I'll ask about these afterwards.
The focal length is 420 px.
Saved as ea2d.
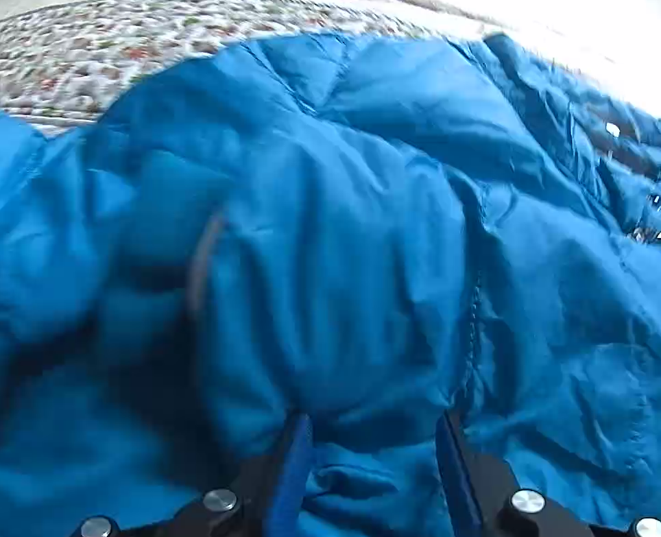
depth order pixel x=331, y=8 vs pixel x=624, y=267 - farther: pixel x=331, y=8
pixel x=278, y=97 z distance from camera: 169 millimeters
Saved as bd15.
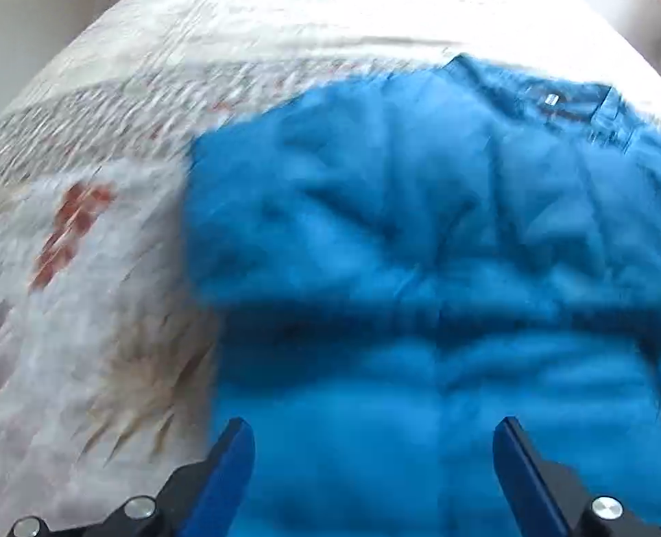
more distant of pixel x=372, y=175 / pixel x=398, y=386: pixel x=372, y=175
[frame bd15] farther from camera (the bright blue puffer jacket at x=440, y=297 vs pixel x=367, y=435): the bright blue puffer jacket at x=440, y=297
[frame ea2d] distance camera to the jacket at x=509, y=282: 129 millimeters
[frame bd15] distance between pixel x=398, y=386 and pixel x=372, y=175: 108 millimeters
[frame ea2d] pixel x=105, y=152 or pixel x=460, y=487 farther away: pixel x=105, y=152
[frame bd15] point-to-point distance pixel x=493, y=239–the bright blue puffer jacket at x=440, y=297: 45 millimeters
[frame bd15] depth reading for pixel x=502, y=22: 495 millimeters
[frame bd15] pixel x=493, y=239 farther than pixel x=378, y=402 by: 40 millimeters
